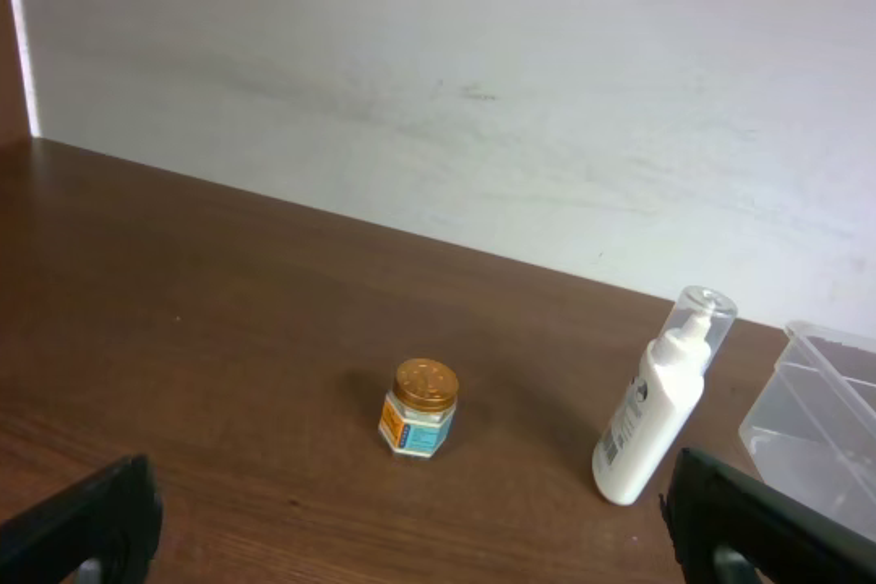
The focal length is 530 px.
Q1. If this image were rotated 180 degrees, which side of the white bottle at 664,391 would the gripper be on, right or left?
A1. right

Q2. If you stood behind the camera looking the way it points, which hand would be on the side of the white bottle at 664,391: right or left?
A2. right

